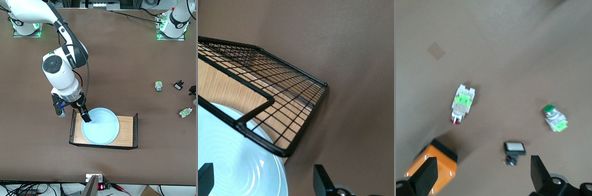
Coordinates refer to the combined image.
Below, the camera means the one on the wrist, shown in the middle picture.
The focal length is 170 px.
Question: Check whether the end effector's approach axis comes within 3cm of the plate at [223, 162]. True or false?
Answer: false

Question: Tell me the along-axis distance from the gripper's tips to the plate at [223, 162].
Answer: ~5.0cm

